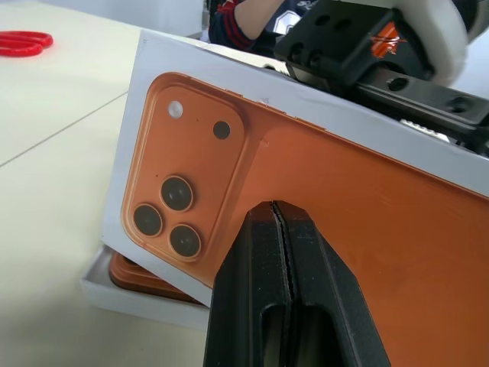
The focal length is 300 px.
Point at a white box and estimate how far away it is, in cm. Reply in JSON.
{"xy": [104, 294], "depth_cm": 14.6}
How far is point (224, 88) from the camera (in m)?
0.10
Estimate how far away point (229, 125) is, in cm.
10.7
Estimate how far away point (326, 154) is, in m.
0.10
